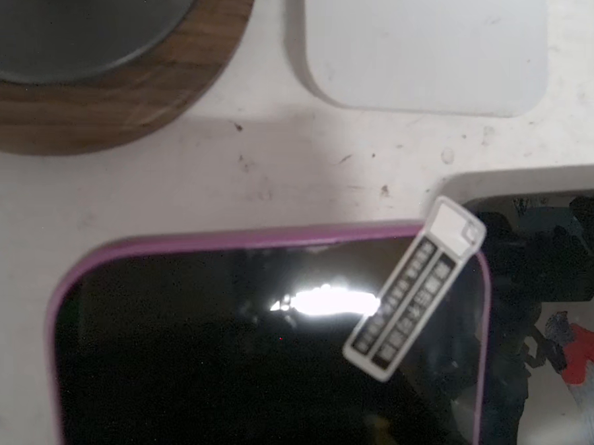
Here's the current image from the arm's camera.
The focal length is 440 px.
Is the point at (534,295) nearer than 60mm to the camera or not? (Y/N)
N
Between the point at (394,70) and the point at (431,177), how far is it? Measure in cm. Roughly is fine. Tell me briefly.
distance from the point at (431,177) to the point at (394,70) is roughly 3cm
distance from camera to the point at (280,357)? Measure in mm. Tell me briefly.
The point at (280,357) sits 75mm from the camera.
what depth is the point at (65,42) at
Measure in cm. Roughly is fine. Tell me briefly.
Measured from the camera, the point at (65,42) is 9cm away.
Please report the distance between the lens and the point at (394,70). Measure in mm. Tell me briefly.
In this image, the depth of the point at (394,70) is roughly 109mm.
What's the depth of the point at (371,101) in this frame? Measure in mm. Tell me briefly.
The depth of the point at (371,101) is 107mm.
